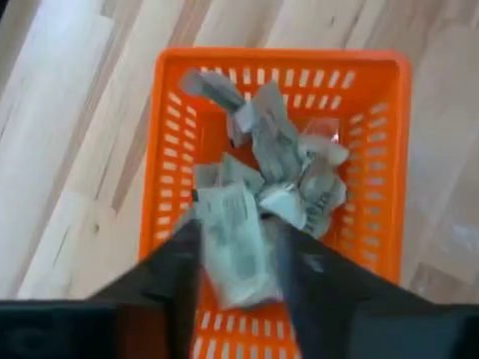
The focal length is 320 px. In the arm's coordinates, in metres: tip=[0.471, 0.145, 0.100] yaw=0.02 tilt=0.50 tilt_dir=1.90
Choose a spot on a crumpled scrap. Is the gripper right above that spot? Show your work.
Crumpled scrap: at (233, 244)
Where the gripper would land: (252, 233)
Gap right in the picture ≈ -0.010 m
Gap up in the picture ≈ -0.006 m
Picture right, in the arm's axes = (cos(yaw), sin(yaw)) = (cos(0.02), sin(0.02)) = (1.000, 0.020)
Picture up, in the arm's axes = (-sin(yaw), cos(yaw)) = (-0.020, 1.000)
Move = gap right * picture right + gap up * picture up = -0.010 * (1.000, 0.020) + (-0.006) * (-0.020, 1.000) = (-0.010, -0.006) m
Target = tip + move = (0.471, 0.145) + (-0.010, -0.006) = (0.461, 0.139) m
Length of the move = sqrt((-0.010)^2 + (-0.006)^2) = 0.012 m
Lined up (within 0.02 m)? 0.012 < 0.02, so yes
